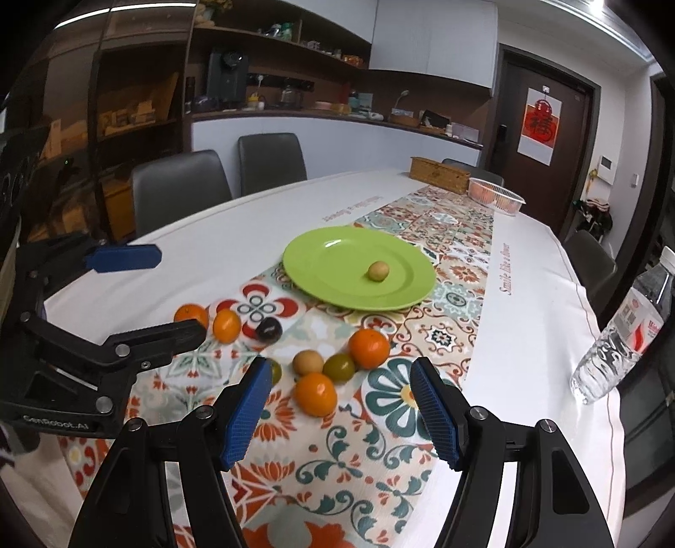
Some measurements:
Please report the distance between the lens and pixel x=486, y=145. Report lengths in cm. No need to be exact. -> Around 167 centimeters.
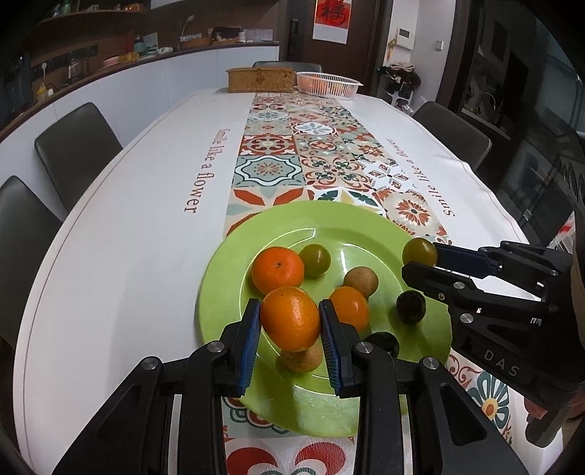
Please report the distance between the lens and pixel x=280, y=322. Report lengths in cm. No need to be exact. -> Around 10 centimeters.
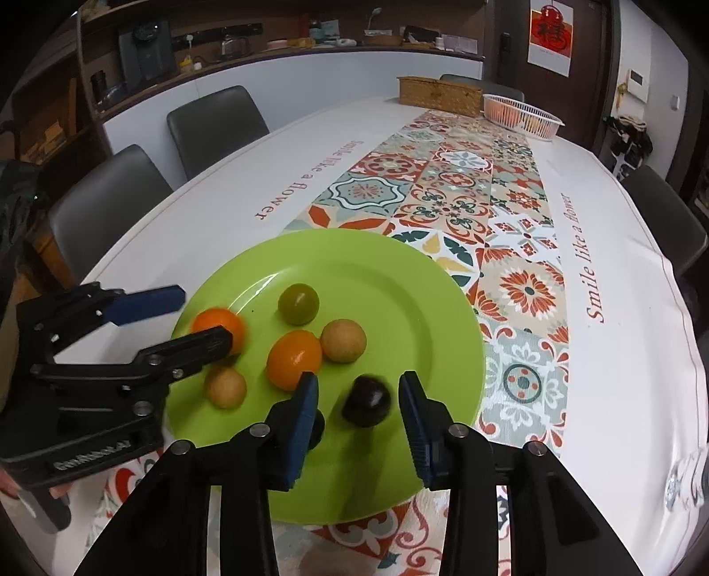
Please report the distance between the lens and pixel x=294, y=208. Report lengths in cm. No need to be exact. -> Around 30 centimeters.
